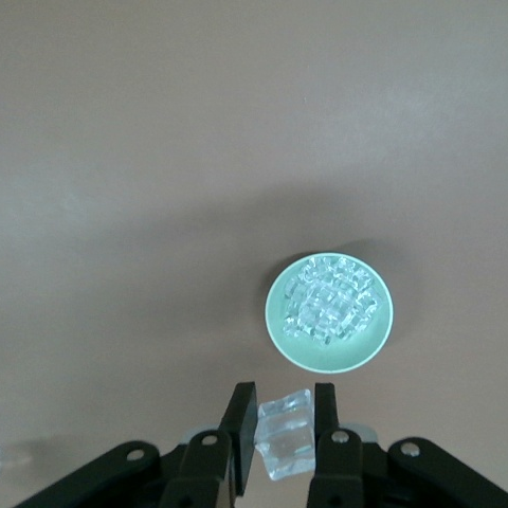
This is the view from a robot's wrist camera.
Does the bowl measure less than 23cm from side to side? yes
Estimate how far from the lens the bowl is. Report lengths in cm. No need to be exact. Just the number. 46
